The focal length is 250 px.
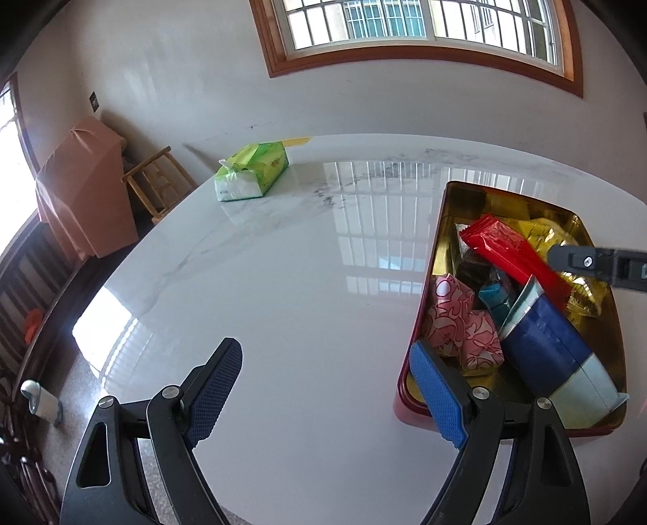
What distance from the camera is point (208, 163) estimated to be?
4.598 feet

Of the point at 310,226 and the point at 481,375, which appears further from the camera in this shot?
the point at 310,226

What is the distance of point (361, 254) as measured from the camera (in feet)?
0.851

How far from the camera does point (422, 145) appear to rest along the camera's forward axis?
456 mm

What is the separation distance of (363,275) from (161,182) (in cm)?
164.2

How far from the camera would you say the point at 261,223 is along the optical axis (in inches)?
13.29

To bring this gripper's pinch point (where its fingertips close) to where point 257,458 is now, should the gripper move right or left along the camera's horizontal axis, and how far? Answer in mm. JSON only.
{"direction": "left", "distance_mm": 47}

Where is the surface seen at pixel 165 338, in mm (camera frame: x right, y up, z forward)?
(-172, -70, 225)

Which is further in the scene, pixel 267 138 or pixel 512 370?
pixel 267 138

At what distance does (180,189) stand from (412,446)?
5.805 feet

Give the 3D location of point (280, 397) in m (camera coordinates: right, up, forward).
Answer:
(-0.033, -0.093, 0.170)

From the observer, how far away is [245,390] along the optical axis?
0.177 metres

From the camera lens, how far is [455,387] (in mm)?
70

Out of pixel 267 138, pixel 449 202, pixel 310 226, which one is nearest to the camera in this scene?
pixel 449 202

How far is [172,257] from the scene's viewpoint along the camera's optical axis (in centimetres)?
33.0

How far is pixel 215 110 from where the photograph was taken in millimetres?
1140

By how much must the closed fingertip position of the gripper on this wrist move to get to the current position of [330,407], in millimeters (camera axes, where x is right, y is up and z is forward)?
(5, -60, 28)

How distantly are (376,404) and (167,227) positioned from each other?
455 mm

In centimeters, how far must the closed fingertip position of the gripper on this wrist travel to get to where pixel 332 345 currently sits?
6.7

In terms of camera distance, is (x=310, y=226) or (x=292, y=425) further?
(x=310, y=226)

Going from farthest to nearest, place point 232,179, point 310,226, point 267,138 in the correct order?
1. point 267,138
2. point 232,179
3. point 310,226

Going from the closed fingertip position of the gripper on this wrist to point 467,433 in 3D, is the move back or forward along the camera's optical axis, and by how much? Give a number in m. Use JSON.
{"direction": "back", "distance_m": 0.079}

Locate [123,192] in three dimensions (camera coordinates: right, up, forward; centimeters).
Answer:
(-151.2, 61.4, 135.5)

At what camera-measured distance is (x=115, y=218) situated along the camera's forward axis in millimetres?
1359

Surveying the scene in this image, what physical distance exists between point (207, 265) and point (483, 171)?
470 millimetres

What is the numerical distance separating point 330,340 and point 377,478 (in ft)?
0.377

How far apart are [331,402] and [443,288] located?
11.0cm
